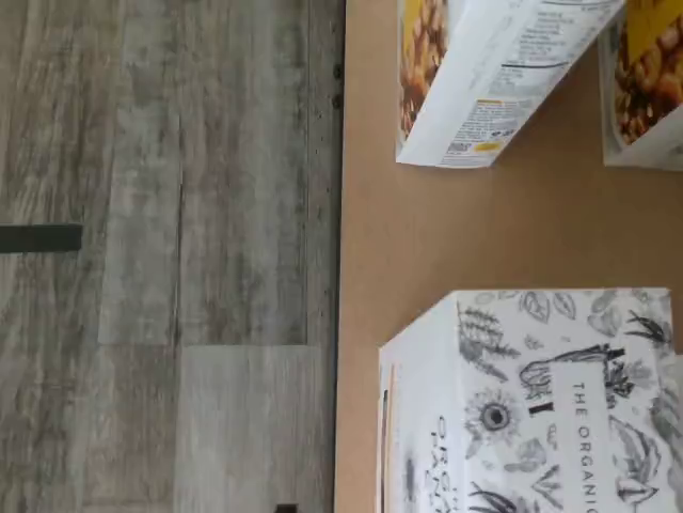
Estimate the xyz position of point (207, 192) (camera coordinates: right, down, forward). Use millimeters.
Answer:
(-99, -52, 448)

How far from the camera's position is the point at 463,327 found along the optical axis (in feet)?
0.595

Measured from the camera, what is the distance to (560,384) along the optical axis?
0.576 ft

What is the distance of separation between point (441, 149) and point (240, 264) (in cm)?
16.3

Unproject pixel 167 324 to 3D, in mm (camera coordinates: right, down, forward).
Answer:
(-121, 37, 425)

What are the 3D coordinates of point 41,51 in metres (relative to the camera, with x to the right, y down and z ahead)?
(-0.220, -0.154, 0.461)

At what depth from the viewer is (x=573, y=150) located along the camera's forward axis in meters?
0.397

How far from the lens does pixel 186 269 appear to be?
1.425 feet

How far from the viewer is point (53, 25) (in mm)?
467

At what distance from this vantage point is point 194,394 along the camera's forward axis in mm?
417

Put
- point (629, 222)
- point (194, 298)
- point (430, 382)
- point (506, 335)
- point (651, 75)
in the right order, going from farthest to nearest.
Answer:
point (194, 298), point (629, 222), point (651, 75), point (430, 382), point (506, 335)

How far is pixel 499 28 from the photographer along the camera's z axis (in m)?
0.244

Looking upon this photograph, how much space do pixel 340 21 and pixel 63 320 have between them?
11.42 inches

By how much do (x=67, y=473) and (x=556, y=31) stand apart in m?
0.366

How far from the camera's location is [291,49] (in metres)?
0.478

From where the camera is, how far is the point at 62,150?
1.462ft

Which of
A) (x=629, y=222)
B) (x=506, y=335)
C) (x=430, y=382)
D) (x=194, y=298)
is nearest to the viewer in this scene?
(x=506, y=335)

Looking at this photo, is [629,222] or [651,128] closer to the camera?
[651,128]

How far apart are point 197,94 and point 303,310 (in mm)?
174

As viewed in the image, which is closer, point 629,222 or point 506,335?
point 506,335

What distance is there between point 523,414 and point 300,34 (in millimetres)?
384

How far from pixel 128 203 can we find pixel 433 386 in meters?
0.306

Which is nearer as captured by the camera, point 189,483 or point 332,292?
point 189,483
